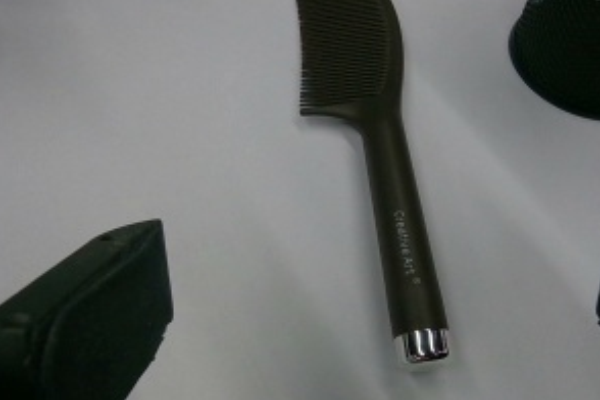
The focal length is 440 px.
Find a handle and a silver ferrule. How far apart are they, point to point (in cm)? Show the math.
Handle: pixel (417, 315), depth ≈ 14.3 cm
Silver ferrule: pixel (421, 345), depth ≈ 13.8 cm
Offset across the image ≈ 0.9 cm
Depth offset = 14.3 - 13.8 = 0.5 cm
Total distance = √(offset across the image² + depth offset²) = √(0.9² + 0.5²) = 1.0 cm
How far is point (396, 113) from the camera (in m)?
0.193
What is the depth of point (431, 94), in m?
0.216
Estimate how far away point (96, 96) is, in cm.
20.9
